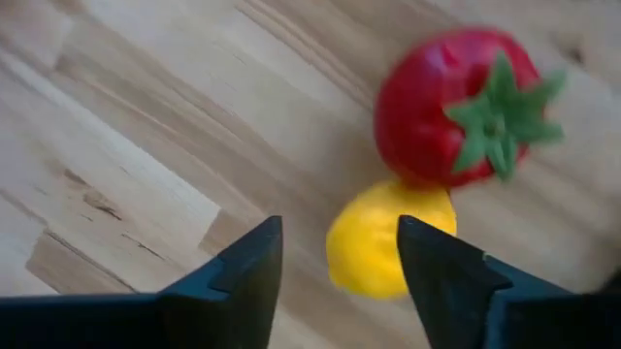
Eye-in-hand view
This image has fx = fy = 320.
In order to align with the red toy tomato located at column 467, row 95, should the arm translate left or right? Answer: The red toy tomato located at column 467, row 95? right.
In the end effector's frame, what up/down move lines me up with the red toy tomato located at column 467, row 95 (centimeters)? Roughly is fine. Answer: Go 4 centimeters up.
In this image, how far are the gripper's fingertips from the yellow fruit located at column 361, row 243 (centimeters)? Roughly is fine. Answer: 4 centimeters away.
